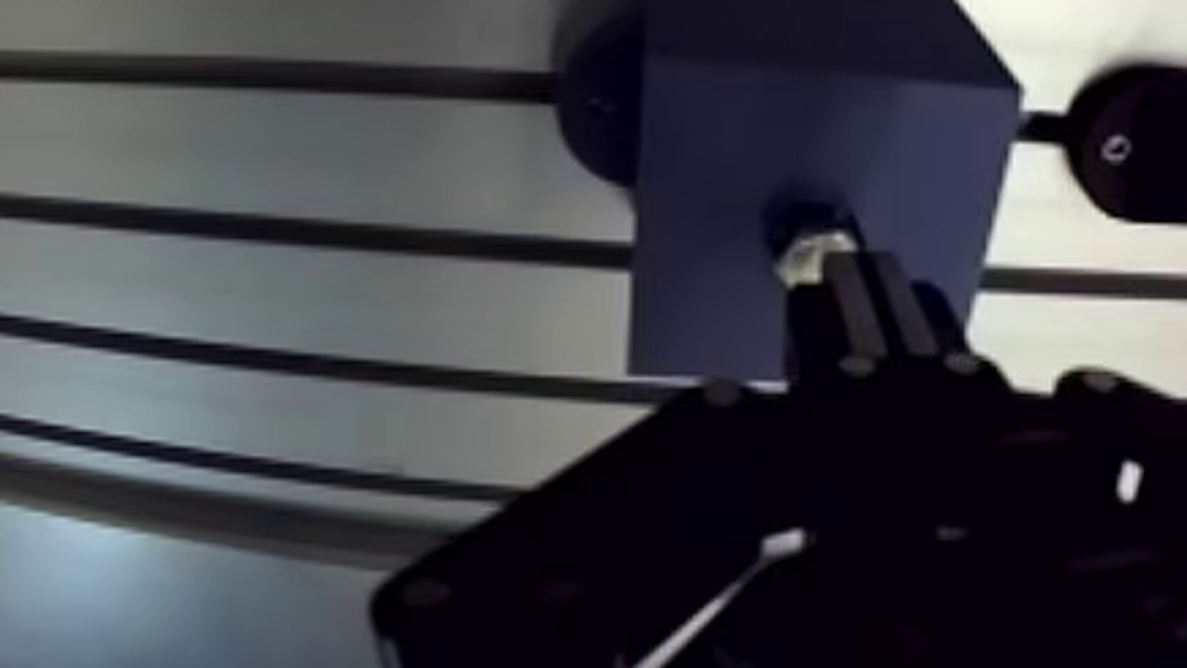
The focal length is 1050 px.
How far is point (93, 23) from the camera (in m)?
0.260
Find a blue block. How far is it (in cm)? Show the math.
Position in the image: (832, 90)
Edge pixels: (640, 170), (1001, 179)
Size in pixels = √((1001 - 640)² + (179 - 170)²) = 361 px
Actual size ≈ 7.3 cm
Distance = focal length · actual size / size in pixels = 1050 · 7.3 / 361 = 21.2 cm
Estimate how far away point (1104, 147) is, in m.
0.266
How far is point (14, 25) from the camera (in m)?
0.260
